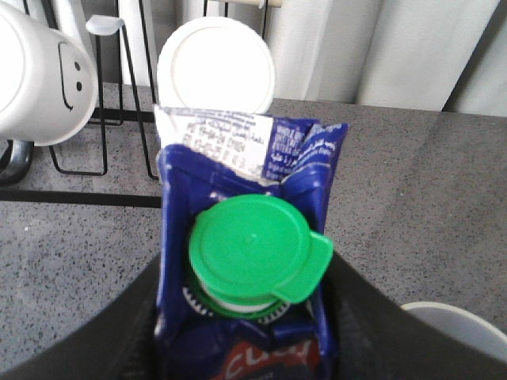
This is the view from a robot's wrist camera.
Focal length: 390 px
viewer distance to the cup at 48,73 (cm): 23.6
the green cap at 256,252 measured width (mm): 32
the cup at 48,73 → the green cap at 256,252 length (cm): 21.0
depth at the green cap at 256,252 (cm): 8.6
